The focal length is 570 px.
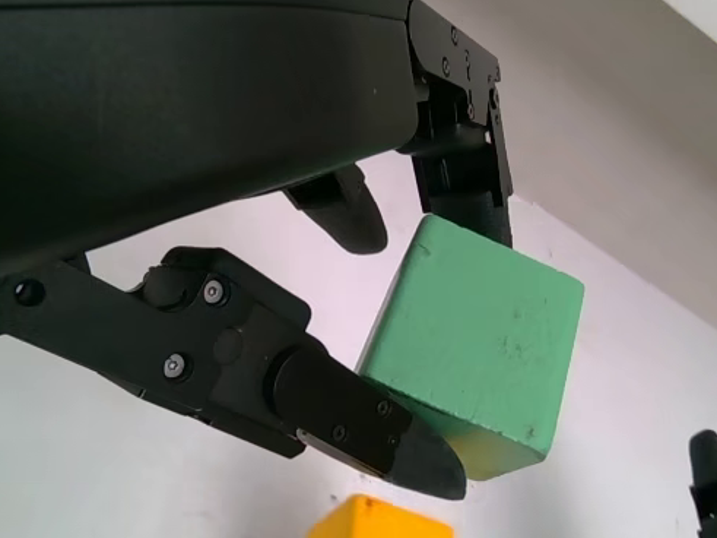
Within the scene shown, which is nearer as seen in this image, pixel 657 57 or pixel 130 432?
pixel 130 432

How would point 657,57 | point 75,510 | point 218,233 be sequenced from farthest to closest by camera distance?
point 657,57 → point 218,233 → point 75,510

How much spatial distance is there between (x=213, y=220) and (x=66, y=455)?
177mm

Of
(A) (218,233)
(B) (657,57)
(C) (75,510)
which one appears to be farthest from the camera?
(B) (657,57)

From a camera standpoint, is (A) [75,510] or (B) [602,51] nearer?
(A) [75,510]

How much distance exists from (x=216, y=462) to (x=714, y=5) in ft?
1.683

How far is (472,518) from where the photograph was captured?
0.371m

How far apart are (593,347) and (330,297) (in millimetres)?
304

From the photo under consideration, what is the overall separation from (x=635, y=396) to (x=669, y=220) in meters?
0.221

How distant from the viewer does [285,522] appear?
0.300m

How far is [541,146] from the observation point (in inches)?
24.48

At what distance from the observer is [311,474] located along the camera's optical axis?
1.063 ft

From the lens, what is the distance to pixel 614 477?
0.472 meters

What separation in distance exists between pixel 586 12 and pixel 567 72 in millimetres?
58

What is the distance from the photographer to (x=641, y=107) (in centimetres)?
56.9

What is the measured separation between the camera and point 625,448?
503 mm

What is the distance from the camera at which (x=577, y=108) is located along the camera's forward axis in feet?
1.919

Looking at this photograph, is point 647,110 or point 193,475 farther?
point 647,110

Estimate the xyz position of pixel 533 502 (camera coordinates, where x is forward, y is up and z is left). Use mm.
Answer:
(407, -167, -126)

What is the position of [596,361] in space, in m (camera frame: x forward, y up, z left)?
(0.555, -0.091, -0.233)

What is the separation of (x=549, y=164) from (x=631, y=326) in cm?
20.4

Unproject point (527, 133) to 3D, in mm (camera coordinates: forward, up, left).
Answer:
(616, 146, -184)

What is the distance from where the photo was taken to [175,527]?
0.889 ft
